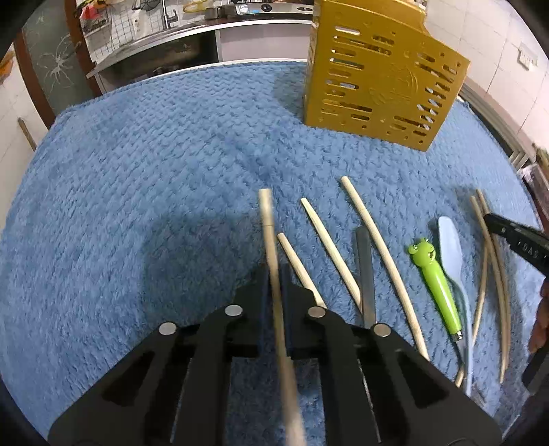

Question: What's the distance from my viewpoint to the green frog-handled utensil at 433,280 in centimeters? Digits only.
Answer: 11.5

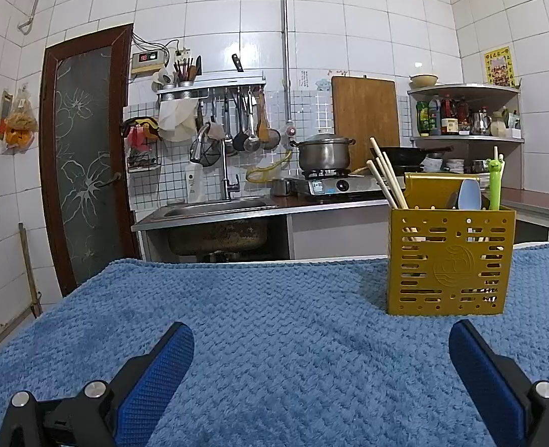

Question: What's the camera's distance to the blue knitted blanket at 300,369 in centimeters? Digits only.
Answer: 26.4

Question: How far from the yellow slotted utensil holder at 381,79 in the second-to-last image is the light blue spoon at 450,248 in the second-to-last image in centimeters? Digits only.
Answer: 15.5

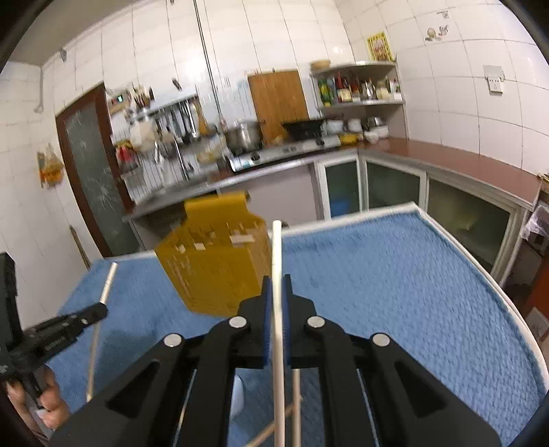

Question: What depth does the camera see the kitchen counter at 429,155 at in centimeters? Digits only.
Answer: 84.9

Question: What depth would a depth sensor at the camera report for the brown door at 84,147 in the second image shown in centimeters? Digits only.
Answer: 158.2

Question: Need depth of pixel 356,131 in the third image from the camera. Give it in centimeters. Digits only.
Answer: 153.4

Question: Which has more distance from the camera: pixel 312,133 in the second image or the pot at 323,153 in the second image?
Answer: pixel 312,133 in the second image

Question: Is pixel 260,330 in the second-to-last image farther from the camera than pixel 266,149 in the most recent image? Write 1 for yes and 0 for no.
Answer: 0

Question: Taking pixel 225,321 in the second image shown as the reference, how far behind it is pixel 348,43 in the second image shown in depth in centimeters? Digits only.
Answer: 132.2

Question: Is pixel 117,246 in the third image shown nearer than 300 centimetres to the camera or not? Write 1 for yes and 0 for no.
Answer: 1

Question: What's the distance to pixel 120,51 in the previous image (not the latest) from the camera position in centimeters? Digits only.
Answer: 149.3

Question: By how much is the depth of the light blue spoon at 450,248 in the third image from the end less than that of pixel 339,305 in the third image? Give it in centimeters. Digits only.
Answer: 15.3

